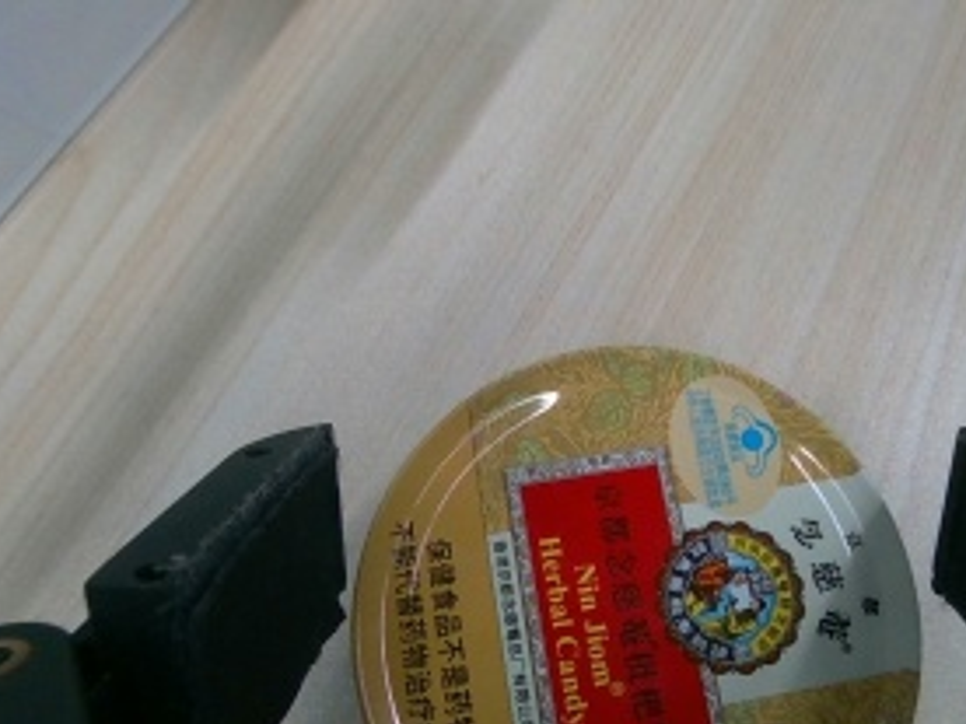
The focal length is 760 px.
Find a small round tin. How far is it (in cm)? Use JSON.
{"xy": [638, 610], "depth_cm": 9.3}
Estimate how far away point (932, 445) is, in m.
0.13
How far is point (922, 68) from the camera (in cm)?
15.1
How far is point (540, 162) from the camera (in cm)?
14.0
